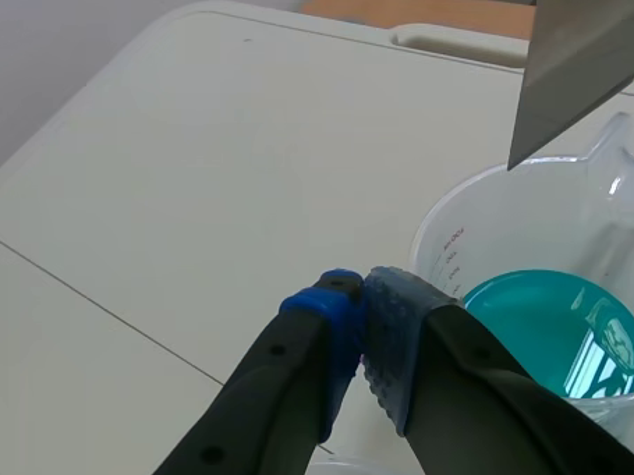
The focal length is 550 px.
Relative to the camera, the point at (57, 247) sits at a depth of 36.2 cm.
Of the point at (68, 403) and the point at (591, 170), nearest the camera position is the point at (591, 170).
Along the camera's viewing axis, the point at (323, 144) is 35.7 cm out.
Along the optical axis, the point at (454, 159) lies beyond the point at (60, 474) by 5.7 cm.
